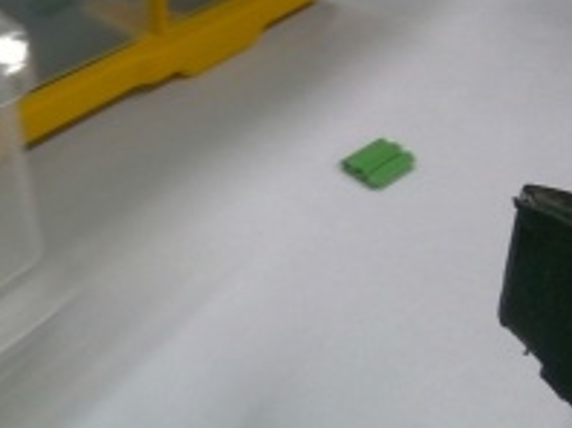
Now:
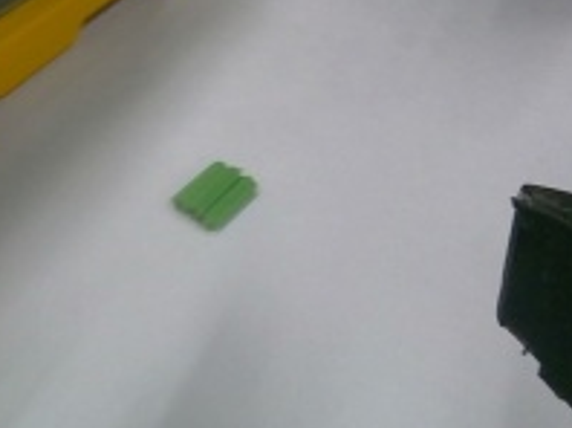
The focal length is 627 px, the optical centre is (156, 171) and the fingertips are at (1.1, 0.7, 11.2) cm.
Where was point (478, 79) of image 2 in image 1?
out of view
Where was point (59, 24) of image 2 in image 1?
[246, 25]
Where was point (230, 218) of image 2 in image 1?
[391, 182]
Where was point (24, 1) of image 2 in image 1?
[219, 3]
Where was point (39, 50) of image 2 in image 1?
[226, 43]
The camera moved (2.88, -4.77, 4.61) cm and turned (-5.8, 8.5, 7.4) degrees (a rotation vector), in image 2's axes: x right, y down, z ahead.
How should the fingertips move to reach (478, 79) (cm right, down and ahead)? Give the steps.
Match in image 1: out of view, so can't triangulate
Estimated depth: about 26.4 cm
Right of the camera = (x - centre x) * depth / focal length = (478 - 156) * 26.4 / 627 = 13.6 cm
Down from the camera = (y - centre y) * depth / focal length = (79 - 171) * 26.4 / 627 = -3.9 cm
From the fingertips = (right, down, depth) - fingertips = (13.6, -3.9, 26.4) - (1.1, 0.7, 11.2) = (12.5, -4.6, 15.2) cm
Between the fingers? no
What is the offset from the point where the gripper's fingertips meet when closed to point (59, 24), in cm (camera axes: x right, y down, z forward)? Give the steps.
Match in image 1: (246, 25)
Lens distortion: small
Without the rotation = (246, 25) rotated by (5.8, -8.5, -7.4) degrees = (130, -47)
Disparity in x = 130 - 59 = 71 px
Pixels from centre = 130 - 156 = -26 px
Depth = (focal length * move right - pixels from centre * move ahead) / disparity = (627 * 2.88 - (-26) * 4.61) / 71 = (1805.76 - (-119.86)) / 71 = 1925.62 / 71 = 27.1 cm
Right of the camera = (x - centre x) * depth / focal length = (59 - 156) * 27.1 / 627 = -4.2 cm
Down from the camera = (y - centre y) * depth / focal length = (24 - 171) * 27.1 / 627 = -6.4 cm
From the fingertips = (right, down, depth) - fingertips = (-4.2, -6.4, 27.1) - (1.1, 0.7, 11.2) = (-5.3, -7.1, 15.9) cm
Between the fingers? no
